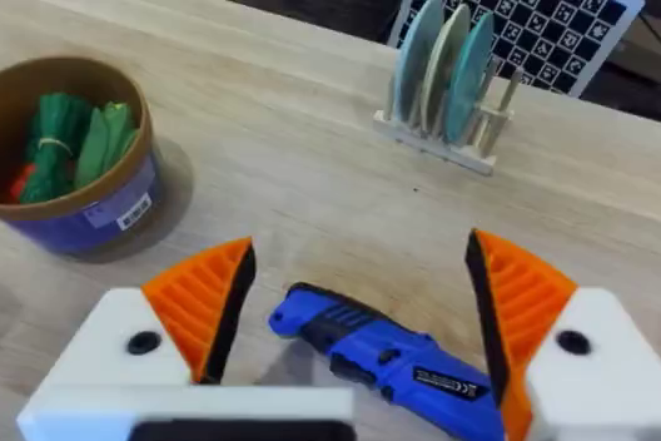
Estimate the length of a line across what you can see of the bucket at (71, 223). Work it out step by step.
Actual span ≈ 15.1 cm
Edges: (33, 61), (60, 252)
Span in the image = √((60 − 33)² + (252 − 61)²) = 193 px
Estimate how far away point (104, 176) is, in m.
0.307
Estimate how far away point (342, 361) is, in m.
0.324
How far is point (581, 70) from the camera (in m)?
1.358
